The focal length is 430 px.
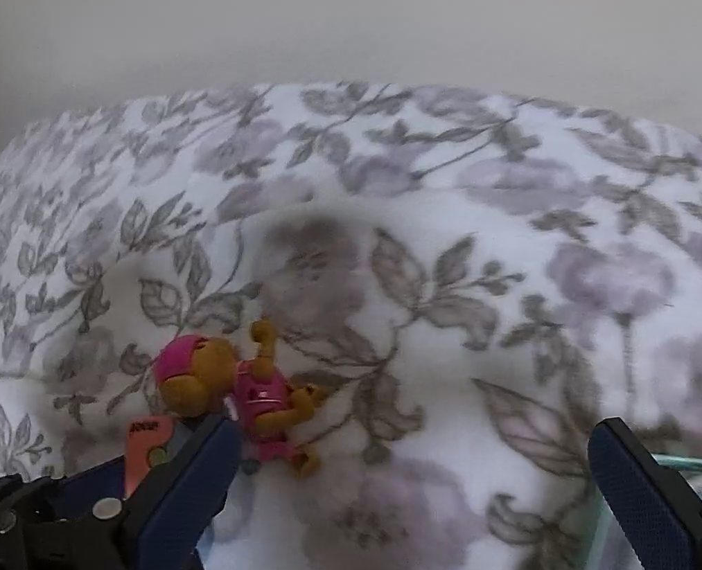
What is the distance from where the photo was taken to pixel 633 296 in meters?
0.177

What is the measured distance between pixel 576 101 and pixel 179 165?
31.6 cm

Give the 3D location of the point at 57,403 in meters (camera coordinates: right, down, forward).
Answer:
(-0.181, 0.068, 0.207)

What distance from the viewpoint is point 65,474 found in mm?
191

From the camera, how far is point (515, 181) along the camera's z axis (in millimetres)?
233

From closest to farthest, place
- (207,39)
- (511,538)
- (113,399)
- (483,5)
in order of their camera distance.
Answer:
(511,538) → (113,399) → (483,5) → (207,39)

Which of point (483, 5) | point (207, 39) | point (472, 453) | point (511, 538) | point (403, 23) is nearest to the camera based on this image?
point (511, 538)

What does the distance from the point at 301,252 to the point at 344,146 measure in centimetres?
9.5

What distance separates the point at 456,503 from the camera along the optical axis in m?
0.149

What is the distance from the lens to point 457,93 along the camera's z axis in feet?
0.969

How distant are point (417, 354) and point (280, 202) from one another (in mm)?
136

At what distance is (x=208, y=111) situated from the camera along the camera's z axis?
363mm

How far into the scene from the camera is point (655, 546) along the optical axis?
58 mm

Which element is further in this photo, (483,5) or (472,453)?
(483,5)

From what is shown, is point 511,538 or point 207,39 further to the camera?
point 207,39

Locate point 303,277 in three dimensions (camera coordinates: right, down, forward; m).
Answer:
(-0.025, -0.004, 0.225)

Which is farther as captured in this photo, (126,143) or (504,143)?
(126,143)

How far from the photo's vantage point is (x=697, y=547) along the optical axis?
0.045 m

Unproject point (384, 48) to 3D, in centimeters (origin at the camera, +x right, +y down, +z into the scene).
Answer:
(2.2, -19.1, 30.6)

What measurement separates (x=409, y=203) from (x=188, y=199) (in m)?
0.162

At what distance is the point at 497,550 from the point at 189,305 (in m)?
0.200

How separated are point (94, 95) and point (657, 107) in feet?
2.139

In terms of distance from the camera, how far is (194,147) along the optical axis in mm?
331
